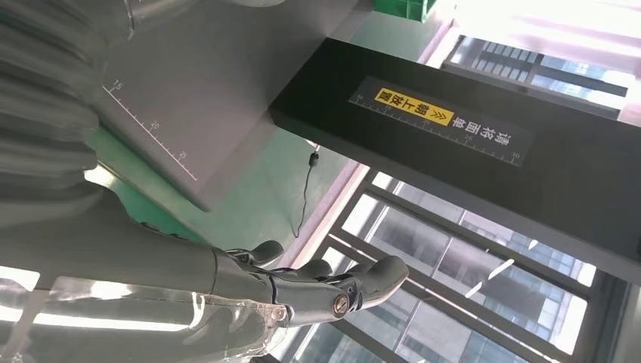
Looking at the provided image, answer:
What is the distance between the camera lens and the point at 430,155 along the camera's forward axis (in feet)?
0.989

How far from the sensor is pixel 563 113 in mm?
280

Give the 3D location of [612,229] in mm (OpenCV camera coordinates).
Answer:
(218, 32, 240)

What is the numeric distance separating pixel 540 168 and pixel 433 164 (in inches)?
3.35

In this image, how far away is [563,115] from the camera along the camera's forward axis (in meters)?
0.280

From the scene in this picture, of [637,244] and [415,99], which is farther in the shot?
[415,99]

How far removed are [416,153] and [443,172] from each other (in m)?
0.030

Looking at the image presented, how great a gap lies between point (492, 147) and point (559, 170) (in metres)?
0.054

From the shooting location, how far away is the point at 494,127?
0.293m

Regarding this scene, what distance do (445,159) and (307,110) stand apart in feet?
0.504

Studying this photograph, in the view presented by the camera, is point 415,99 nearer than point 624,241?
No

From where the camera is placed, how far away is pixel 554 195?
258 mm

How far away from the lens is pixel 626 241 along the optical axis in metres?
0.235

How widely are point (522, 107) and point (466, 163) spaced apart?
0.245 feet

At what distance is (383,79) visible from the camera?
34.9 cm

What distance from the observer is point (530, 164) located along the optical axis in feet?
0.892

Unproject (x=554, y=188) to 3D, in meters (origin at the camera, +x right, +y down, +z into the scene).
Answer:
(0.189, 0.002, 0.259)

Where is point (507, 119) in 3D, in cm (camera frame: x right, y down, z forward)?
(17.1, -6.1, 29.3)

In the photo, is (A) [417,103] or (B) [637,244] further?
(A) [417,103]

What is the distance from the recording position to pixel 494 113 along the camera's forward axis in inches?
11.74

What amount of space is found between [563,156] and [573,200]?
0.127ft
